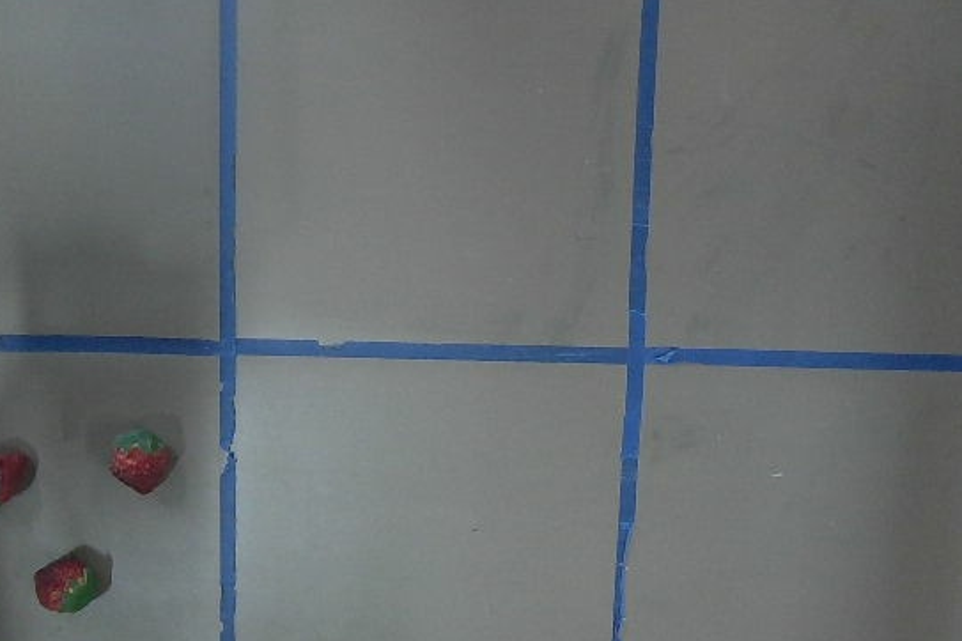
1. Find the distance between the strawberry at (144, 457) and the camera. Report lengths in centimeters. Tell me briefly.
Depth: 47.1 centimetres.
2. How much jaw opening does the strawberry at (144, 457) require? Report lengths in centimeters. Answer in a sentence.
It's about 3.4 centimetres across.
